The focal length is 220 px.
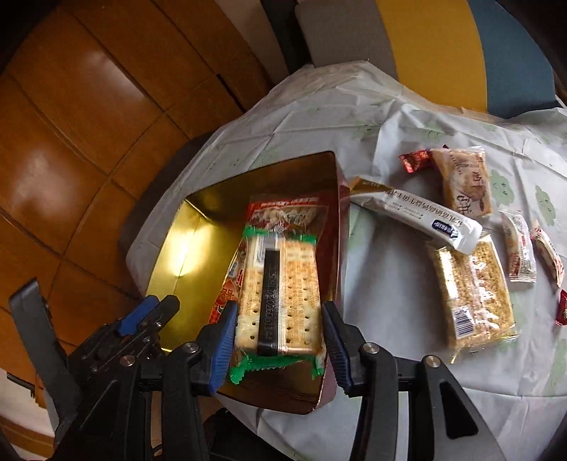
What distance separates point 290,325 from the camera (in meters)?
0.11

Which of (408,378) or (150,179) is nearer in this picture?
(408,378)

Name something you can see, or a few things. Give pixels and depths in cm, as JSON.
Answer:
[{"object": "cracker pack", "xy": [277, 301], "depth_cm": 11.5}]

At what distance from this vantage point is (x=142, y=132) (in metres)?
0.70

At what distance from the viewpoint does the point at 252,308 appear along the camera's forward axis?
4.42 inches

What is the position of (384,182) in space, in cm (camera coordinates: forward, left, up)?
(24.7, -13.6, 8.3)

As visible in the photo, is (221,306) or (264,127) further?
(264,127)

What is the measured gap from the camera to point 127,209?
75.4cm

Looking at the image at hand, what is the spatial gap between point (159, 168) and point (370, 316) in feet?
3.22

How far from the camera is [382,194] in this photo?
220 mm

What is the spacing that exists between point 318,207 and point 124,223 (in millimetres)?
800

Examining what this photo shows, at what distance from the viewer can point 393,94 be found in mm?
363

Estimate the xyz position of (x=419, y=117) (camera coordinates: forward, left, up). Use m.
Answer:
(0.267, -0.243, 0.225)

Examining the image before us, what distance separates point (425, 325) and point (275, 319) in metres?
0.14

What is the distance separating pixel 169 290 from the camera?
0.32 m

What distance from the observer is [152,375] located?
0.06m

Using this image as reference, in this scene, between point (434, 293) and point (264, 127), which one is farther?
point (264, 127)

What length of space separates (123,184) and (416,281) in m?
0.99
